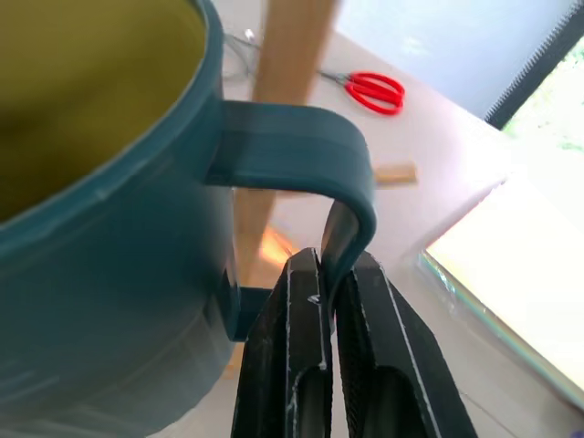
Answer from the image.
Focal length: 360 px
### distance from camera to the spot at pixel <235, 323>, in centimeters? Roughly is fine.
10 centimeters

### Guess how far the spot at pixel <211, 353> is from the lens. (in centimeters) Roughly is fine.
10 centimeters

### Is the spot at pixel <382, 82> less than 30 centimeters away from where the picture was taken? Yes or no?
no

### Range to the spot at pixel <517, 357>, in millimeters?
286 millimeters

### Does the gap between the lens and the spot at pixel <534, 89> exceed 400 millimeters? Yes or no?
yes

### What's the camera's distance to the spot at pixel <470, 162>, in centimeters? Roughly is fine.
44 centimeters

